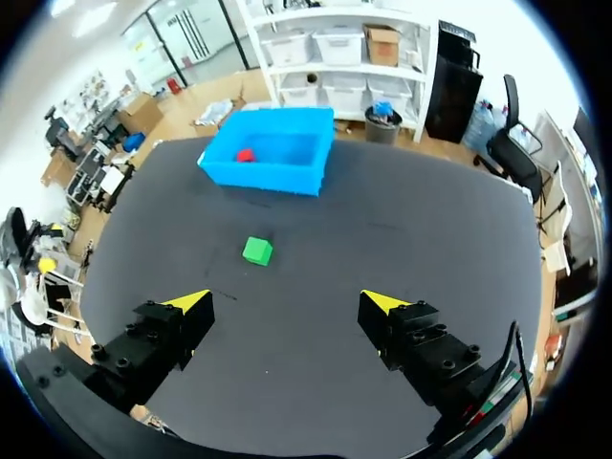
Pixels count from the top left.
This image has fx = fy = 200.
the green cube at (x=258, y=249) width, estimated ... 3.8 cm.
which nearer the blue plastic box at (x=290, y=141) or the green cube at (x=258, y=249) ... The green cube.
